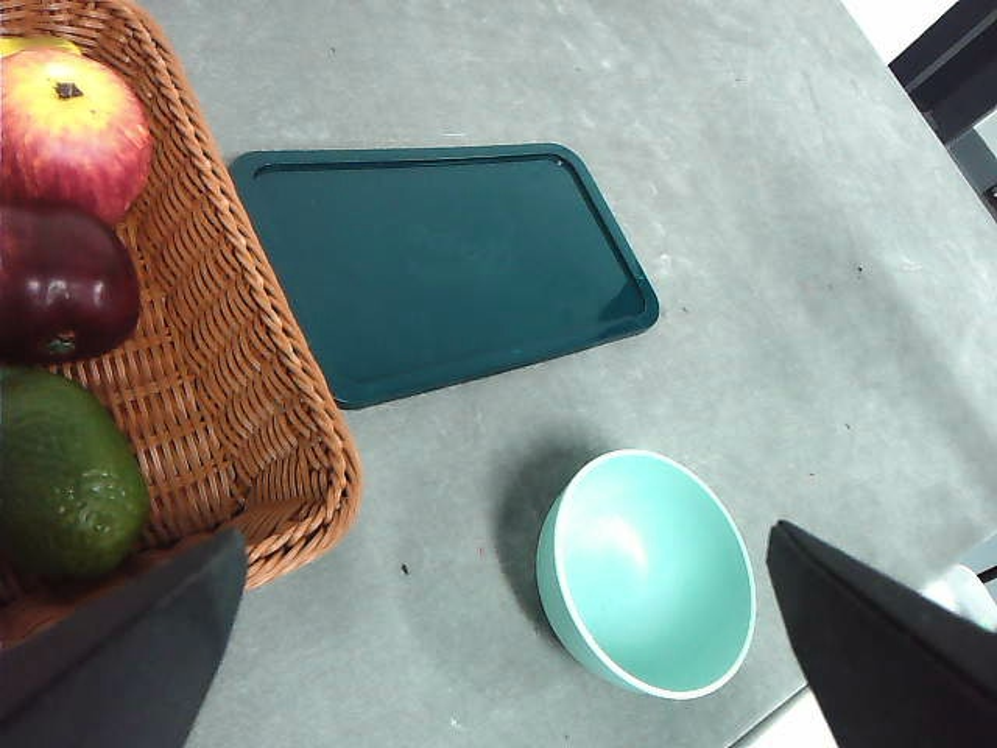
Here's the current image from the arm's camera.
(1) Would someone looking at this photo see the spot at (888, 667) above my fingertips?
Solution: No.
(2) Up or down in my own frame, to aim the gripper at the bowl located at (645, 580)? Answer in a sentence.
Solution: In the gripper's own frame, the vertical direction toward the bowl located at (645, 580) is down.
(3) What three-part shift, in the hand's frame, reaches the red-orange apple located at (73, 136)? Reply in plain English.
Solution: About 0.178 m to the left, 0.061 m up and 0.198 m forward.
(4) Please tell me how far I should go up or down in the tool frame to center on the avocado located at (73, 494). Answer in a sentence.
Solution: The TCP, moving up or down in the gripper's own frame to center on the avocado located at (73, 494), needs to go 0.052 m down.
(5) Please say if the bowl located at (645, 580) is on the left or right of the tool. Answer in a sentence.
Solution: Pretty sure it's right.
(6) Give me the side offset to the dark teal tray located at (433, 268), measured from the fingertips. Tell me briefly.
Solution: Probably 0.048 m to the left.
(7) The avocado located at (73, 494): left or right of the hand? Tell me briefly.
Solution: Left, judging by the image.
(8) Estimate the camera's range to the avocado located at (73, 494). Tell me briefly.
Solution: 0.241 m, roughly.
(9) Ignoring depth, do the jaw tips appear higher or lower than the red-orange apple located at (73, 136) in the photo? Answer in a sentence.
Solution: In the photo, the jaw tips appear lower than the red-orange apple located at (73, 136).
